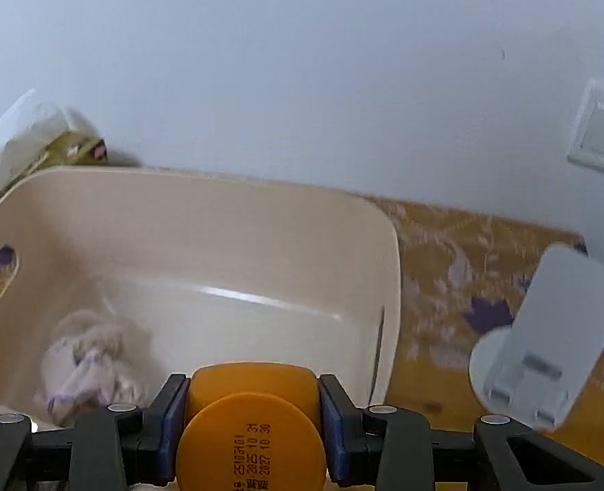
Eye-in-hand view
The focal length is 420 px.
> How far away from the viewer does the orange bottle seen at <251, 464> sit? Report lengths in metres.
0.093 m
> What's the camera's distance to the spot at <407, 433>? Report lengths in metres.
0.085 m
> i need the depth for the spot at <513, 437>
Report lengths in metres.
0.079 m
> Find the real distance, not the image one, between the orange bottle seen at <251, 464> and the spot at <333, 450>. Report lengths in metres.
0.020 m
> What's the range from the camera to the spot at <390, 417>? Report lengths in metres.
0.094 m
